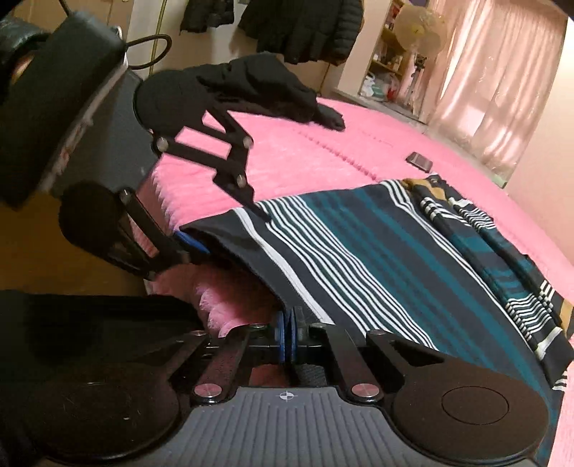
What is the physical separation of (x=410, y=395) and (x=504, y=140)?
7.732 ft

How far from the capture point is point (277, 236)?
0.246m

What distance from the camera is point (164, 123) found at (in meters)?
0.133

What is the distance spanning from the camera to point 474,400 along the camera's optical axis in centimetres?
4.6

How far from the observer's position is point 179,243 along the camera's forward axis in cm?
17.1

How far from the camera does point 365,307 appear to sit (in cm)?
20.9

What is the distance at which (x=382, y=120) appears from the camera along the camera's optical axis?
104.7 cm

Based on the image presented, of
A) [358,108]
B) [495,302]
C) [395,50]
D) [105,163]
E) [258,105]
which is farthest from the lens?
[395,50]

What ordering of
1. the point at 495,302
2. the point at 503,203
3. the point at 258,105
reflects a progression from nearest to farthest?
the point at 495,302
the point at 258,105
the point at 503,203

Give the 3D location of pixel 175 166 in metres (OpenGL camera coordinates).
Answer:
(-0.139, 0.101, -0.298)

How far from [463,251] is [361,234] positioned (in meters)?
0.190

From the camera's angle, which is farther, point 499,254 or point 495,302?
point 499,254

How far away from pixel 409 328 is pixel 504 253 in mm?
348

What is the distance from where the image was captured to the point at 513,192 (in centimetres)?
102.9

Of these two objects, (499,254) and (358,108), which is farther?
(358,108)

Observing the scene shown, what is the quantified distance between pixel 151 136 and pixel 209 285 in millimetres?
118

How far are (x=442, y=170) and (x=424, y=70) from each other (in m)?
1.831

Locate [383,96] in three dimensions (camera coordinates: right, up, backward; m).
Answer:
(0.872, 1.413, -2.102)

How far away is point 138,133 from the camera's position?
12.5 centimetres

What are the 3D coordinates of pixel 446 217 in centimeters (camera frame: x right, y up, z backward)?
(25.6, 5.0, -38.4)

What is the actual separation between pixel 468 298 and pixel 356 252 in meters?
0.154

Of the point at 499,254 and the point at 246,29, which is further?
the point at 246,29

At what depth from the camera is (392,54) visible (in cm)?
194.1
